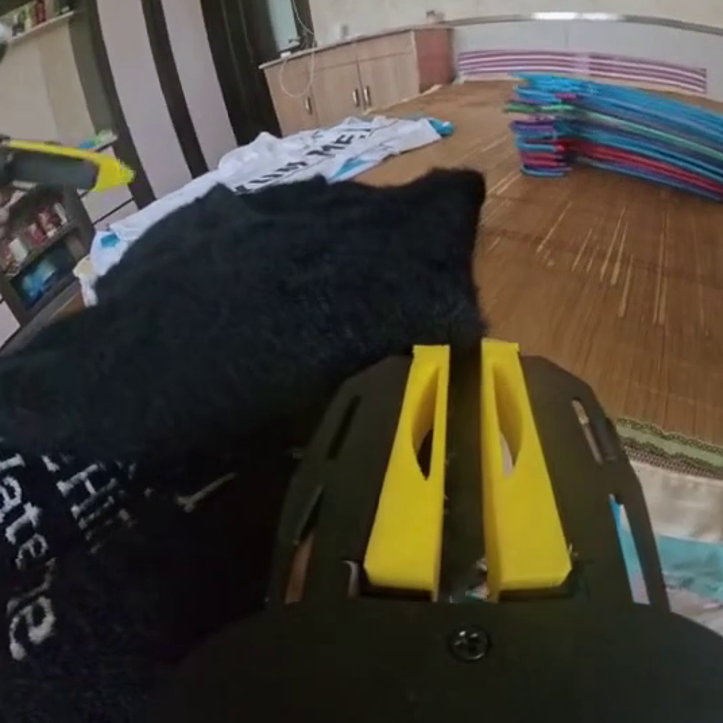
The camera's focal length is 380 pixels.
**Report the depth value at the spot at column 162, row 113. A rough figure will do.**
281 centimeters, roughly.

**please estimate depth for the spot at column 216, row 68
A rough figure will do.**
About 294 centimeters.

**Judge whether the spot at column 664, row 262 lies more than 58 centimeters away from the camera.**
no

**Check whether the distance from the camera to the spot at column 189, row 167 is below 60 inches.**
no

